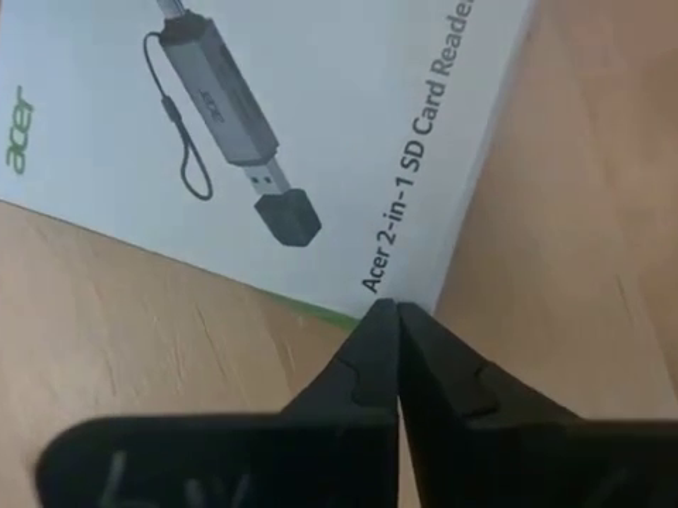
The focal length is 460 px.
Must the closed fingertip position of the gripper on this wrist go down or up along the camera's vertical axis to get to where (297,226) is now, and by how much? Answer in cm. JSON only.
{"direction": "up", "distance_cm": 2.5}

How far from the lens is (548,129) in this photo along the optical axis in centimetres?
10.6

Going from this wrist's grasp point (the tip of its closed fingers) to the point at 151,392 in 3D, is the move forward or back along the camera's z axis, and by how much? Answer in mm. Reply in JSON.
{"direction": "forward", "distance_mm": 26}

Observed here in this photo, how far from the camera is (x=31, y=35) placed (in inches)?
4.40

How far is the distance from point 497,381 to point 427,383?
0.013 meters

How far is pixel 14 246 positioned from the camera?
14.0cm

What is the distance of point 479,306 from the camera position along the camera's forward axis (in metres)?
0.113

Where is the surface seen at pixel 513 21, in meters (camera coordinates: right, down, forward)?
(0.037, -0.049, 0.094)

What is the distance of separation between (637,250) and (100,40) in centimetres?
13.6

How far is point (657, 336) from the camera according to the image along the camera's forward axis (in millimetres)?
105

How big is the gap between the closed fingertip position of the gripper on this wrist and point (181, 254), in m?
0.058

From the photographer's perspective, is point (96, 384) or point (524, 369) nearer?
point (524, 369)

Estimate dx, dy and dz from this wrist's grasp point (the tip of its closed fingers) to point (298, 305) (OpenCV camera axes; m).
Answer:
(-0.026, -0.006, 0.003)

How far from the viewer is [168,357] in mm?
132

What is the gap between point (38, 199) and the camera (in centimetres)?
11.9

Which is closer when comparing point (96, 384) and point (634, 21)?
point (634, 21)

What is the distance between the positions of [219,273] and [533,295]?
0.253 feet

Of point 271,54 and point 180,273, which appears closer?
point 271,54

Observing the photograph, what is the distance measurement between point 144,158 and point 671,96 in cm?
12.4

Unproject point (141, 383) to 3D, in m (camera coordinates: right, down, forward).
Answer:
(-0.057, 0.038, 0.135)

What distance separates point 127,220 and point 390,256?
0.215 ft

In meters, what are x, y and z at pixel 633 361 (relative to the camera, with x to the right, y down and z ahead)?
(0.071, 0.026, 0.106)

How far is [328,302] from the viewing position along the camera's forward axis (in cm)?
10.9

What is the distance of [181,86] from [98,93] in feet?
0.069

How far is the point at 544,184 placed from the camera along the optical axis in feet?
0.352
